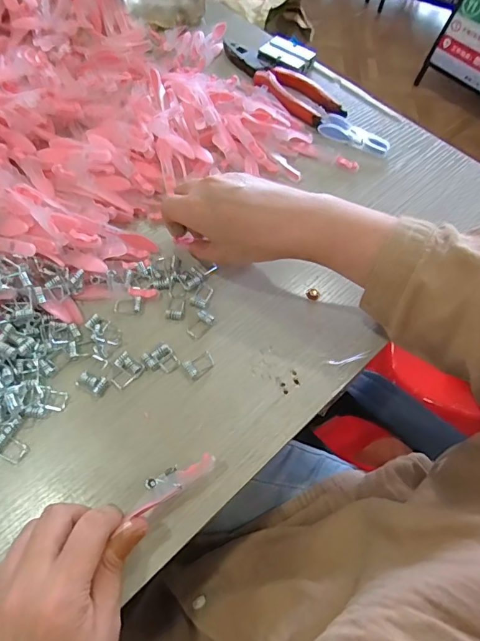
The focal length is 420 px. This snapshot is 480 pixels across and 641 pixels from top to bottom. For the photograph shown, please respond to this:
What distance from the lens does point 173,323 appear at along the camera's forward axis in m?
0.352

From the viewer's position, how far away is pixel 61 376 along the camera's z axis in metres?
0.323

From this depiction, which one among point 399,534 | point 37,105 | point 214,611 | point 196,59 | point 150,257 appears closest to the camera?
point 399,534

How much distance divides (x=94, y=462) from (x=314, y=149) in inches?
14.63

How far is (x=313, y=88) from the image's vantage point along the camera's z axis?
1.627ft

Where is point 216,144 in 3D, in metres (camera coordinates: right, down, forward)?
(-0.024, -0.182, 0.438)

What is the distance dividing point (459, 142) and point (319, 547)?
70.28 inches

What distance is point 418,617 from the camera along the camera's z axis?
18.5cm

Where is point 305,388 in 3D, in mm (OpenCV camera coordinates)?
(51, 53, 329)

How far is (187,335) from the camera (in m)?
0.346

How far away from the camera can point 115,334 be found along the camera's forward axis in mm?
344

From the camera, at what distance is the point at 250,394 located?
0.324m

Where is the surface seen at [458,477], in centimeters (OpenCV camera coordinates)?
(16.8, 12.0, 32.4)

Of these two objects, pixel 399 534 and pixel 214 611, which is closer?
pixel 399 534

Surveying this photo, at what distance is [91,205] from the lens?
38.5cm

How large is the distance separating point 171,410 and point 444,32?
198.2cm

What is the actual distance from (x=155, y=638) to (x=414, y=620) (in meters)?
0.223

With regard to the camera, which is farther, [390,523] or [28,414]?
[28,414]

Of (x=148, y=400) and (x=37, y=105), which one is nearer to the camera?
(x=148, y=400)

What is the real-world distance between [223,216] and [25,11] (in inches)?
18.35

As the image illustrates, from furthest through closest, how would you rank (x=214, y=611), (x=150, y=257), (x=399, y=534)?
1. (x=150, y=257)
2. (x=214, y=611)
3. (x=399, y=534)

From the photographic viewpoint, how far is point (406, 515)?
10.85 inches

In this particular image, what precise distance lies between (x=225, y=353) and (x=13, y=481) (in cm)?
17.2
